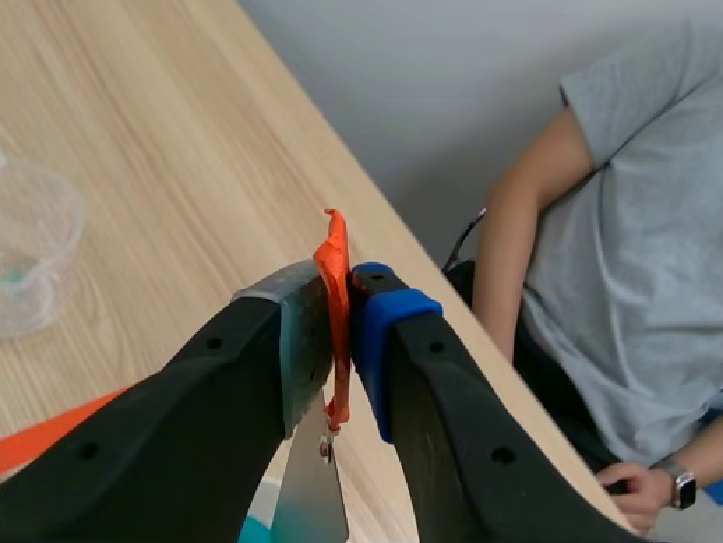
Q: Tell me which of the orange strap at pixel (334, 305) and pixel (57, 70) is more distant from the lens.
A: pixel (57, 70)
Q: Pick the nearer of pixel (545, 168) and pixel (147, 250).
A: pixel (147, 250)
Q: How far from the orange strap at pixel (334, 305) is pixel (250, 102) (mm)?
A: 529
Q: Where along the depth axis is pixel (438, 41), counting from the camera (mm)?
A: 848
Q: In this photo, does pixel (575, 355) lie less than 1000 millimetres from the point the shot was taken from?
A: Yes
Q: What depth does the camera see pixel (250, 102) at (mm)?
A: 599
